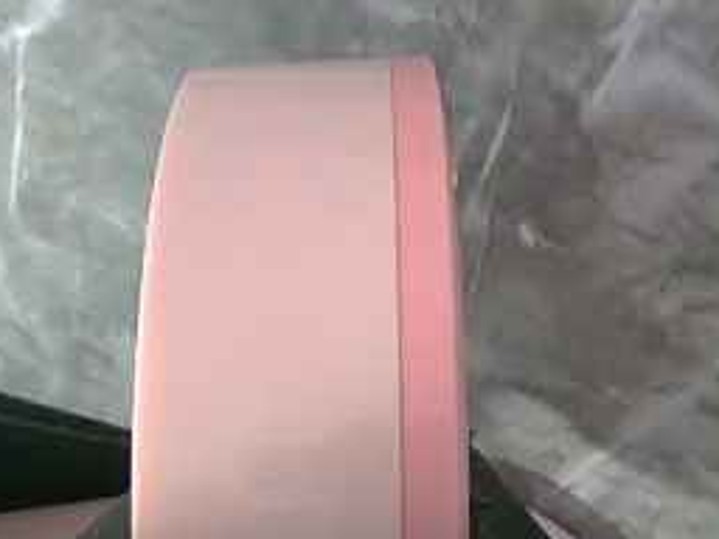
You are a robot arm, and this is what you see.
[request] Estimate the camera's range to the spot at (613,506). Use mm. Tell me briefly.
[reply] Close to 197 millimeters.
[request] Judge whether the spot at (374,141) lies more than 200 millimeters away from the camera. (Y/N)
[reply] N.
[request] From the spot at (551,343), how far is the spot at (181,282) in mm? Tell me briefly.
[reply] Somewhere around 106 millimeters.
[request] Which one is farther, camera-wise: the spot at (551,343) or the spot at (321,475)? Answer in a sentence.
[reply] I'd go with the spot at (551,343).
